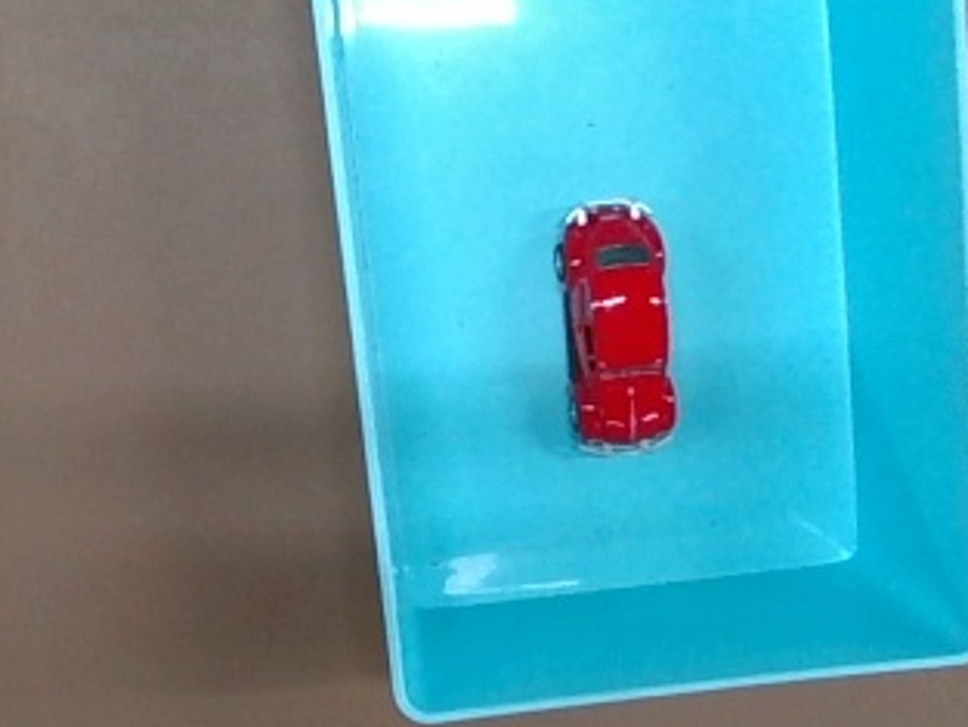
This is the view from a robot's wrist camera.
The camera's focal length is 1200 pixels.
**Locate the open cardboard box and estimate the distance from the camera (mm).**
I don't see any open cardboard box in this image.

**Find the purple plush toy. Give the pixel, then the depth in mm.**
I don't see a purple plush toy.

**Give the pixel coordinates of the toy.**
(x=616, y=326)

